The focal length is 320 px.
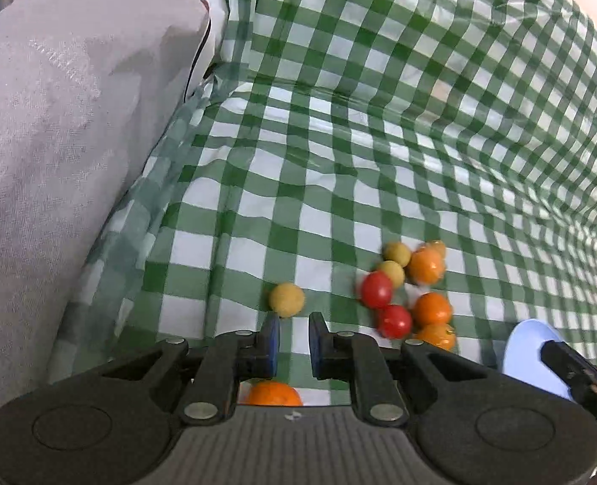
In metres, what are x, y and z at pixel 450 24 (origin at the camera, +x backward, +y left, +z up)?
(-0.353, -0.232, 0.331)

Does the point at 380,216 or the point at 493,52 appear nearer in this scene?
the point at 380,216

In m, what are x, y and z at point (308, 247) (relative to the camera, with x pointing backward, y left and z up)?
(-0.293, -0.009, -0.005)

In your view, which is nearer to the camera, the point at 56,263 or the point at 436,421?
the point at 436,421

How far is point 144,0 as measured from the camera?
0.18 metres

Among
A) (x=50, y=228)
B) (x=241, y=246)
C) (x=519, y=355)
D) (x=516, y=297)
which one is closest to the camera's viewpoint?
(x=50, y=228)

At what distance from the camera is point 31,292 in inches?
4.50

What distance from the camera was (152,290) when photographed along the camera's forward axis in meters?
0.22

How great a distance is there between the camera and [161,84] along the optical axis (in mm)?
246

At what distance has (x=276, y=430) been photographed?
55 mm

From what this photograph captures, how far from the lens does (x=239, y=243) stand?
26.4 cm

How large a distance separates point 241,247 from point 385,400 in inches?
8.37

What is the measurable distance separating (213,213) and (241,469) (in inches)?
9.77

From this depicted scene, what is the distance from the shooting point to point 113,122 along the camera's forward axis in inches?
7.05

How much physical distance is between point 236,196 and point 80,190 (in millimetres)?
156

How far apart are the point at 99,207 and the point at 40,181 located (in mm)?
60

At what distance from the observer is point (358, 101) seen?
45.8cm

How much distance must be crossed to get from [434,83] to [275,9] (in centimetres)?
27.6

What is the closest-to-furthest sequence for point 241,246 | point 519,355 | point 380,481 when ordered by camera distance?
point 380,481, point 241,246, point 519,355

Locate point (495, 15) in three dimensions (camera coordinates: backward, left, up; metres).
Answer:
(-0.332, -0.316, 0.364)

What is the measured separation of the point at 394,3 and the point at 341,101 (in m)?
0.18

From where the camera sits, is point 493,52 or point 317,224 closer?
point 317,224

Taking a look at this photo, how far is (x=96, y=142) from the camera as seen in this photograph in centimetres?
16.1
